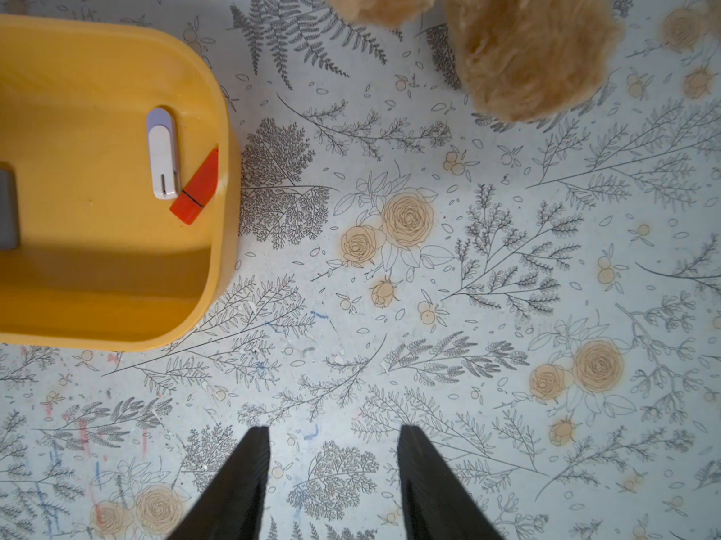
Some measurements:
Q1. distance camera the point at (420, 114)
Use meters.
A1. About 0.232 m.

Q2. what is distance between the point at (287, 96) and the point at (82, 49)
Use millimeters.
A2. About 122 mm.

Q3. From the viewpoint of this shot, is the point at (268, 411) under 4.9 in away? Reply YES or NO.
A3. NO.

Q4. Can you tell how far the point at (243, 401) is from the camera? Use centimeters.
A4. About 23.0 cm.

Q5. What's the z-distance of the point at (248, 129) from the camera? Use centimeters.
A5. About 22.1 cm.

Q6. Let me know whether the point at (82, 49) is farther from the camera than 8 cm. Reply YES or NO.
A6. YES.

